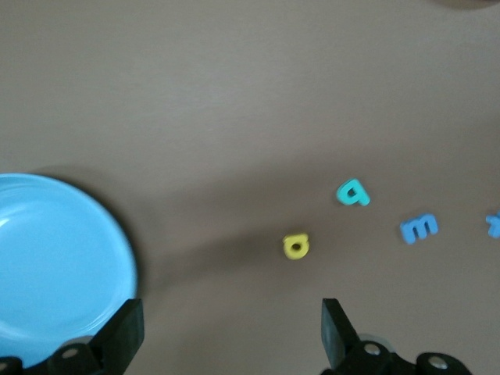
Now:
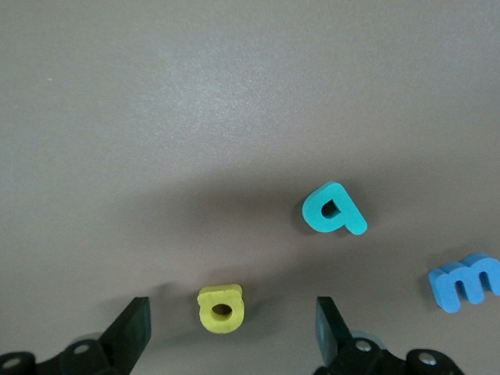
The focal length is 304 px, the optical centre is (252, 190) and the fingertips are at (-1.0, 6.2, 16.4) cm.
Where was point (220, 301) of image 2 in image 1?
[295, 242]
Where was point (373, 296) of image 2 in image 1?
[372, 237]
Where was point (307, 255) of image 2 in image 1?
[340, 217]
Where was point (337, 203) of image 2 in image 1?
[355, 189]
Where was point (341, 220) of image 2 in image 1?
[357, 198]
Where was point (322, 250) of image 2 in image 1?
[347, 214]
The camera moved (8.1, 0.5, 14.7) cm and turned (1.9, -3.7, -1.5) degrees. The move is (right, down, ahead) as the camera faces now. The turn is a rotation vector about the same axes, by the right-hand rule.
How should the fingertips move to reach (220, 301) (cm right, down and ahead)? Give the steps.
Same point in image 1: (295, 242)
Lens distortion: small
Corrected for the turn = (295, 242) rotated by (-1.9, 3.7, 1.5) degrees = (314, 254)
Parallax in x = 314 - 220 = 94 px
Pixels from centre = 314 - 252 = 62 px
Depth = (focal length * move right - pixels from centre * move ahead) / parallax = (304 * 8.1 - 62 * 14.7) / 94 = (2462.4 - 911.4) / 94 = 1551 / 94 = 16.5 cm
Right of the camera = (x - centre x) * depth / focal length = (220 - 252) * 16.5 / 304 = -1.7 cm
Down from the camera = (y - centre y) * depth / focal length = (301 - 190) * 16.5 / 304 = 6.0 cm
Offset = (right, down, depth) - fingertips = (-1.7, 6.0, 16.5) - (-1.0, 6.2, 16.4) = (-0.7, -0.2, 0.1) cm
Would the fingertips close on that exact spot? yes
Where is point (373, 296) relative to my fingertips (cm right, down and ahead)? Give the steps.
Same point in image 1: (372, 237)
Lens distortion: small
Corrected for the turn = (372, 237) rotated by (-1.9, 3.7, 1.5) degrees = (395, 252)
Parallax in y = 252 - 296 = -44 px
Pixels from centre = 252 - 190 = 62 px
Depth = (focal length * move down - pixels from centre * move ahead) / parallax = (304 * 0.5 - 62 * 14.7) / (-44) = (152 - 911.4) / (-44) = -759.4 / (-44) = 17.3 cm
Right of the camera = (x - centre x) * depth / focal length = (373 - 252) * 17.3 / 304 = 6.9 cm
Down from the camera = (y - centre y) * depth / focal length = (296 - 190) * 17.3 / 304 = 6.0 cm
Offset = (right, down, depth) - fingertips = (6.9, 6.0, 17.3) - (-1.0, 6.2, 16.4) = (7.9, -0.2, 0.9) cm
Would the fingertips close on that exact spot? no
